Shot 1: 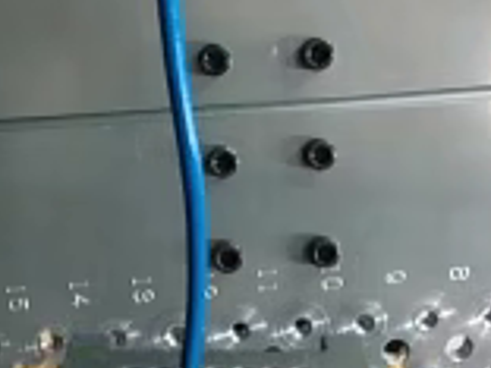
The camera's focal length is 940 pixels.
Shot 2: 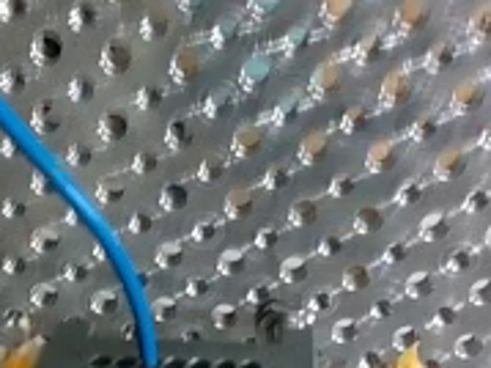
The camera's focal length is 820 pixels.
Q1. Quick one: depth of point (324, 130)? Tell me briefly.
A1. Around 248 millimeters.

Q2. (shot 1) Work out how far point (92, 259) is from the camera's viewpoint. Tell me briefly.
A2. It's about 295 millimeters away.

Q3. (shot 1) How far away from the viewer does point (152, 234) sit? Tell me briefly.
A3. I'd say 294 millimeters.

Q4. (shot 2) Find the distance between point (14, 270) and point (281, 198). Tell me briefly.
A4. Around 90 millimeters.

